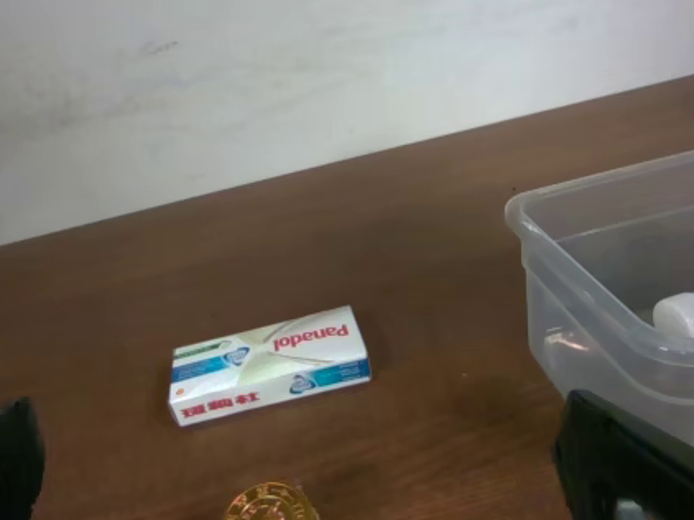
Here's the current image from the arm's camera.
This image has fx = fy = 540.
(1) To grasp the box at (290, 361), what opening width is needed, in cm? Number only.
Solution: 4.7
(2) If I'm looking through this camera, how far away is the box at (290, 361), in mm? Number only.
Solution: 326
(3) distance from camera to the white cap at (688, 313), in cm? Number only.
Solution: 28.2
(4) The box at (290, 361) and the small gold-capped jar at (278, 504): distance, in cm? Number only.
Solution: 11.6
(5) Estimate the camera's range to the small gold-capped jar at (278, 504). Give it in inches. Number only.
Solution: 8.4
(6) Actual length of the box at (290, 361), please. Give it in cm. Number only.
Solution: 12.2
